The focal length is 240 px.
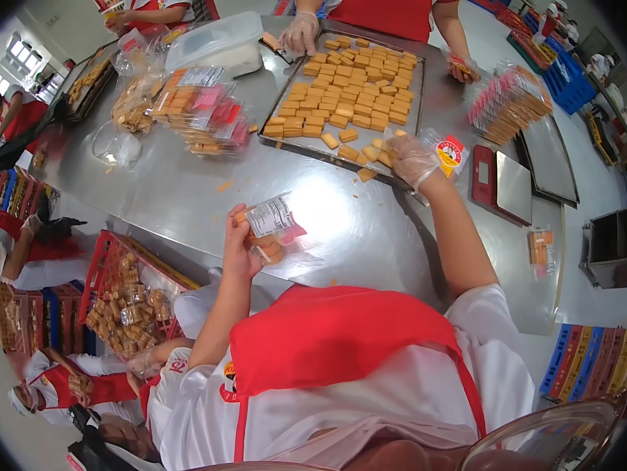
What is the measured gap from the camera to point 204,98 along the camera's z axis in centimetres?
31.8

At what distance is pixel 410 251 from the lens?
42.9 cm

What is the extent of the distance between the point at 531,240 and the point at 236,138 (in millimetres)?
714

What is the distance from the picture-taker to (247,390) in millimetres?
197

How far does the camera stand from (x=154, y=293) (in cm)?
99.9

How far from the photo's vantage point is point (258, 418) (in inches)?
6.62

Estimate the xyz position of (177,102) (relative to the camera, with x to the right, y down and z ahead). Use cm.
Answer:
(-21.7, -21.5, 29.8)

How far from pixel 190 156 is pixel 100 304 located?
1.333m

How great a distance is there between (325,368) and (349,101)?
498mm

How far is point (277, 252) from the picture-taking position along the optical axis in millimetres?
398

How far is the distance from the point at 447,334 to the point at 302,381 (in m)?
0.165

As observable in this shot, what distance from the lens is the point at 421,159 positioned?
0.356 meters

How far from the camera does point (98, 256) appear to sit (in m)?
1.147

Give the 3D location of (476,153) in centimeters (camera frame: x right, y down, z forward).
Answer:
(38.8, -19.4, 45.0)

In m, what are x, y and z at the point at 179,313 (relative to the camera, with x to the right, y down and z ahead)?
(-0.515, 0.301, 0.789)

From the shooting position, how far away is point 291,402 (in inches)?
7.09

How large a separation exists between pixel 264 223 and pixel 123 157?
479mm

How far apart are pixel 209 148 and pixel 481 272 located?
544mm
